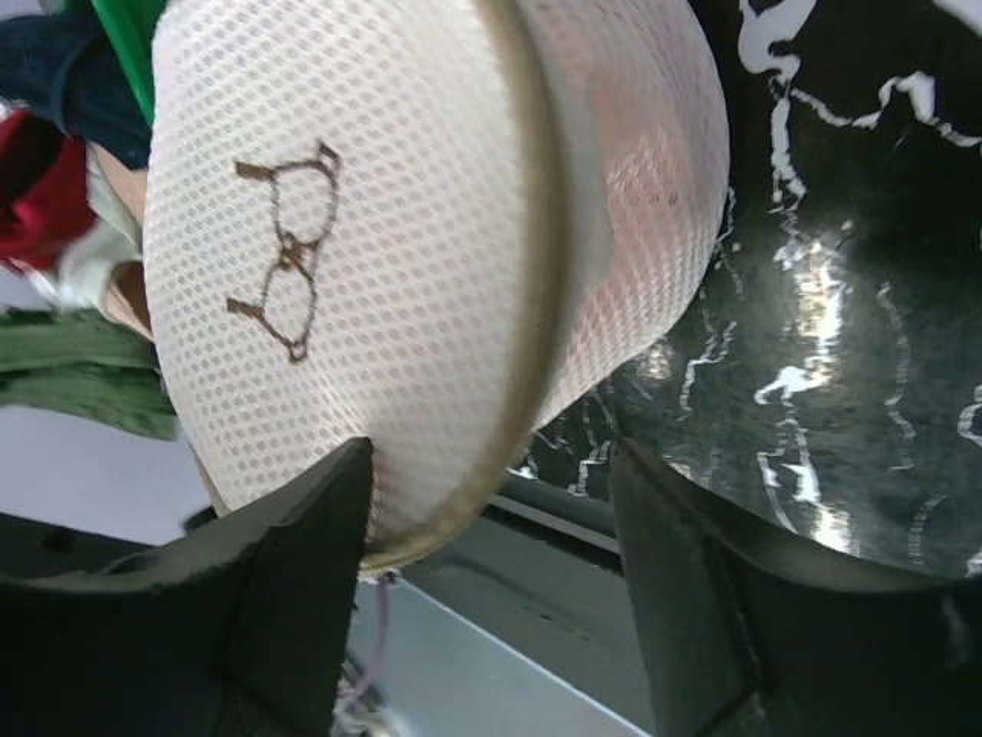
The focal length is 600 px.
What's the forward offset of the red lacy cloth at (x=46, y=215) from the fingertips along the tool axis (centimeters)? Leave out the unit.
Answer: 24.5
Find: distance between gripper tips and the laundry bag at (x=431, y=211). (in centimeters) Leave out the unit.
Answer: 6.0
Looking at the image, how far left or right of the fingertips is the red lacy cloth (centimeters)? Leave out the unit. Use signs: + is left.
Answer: +28.8
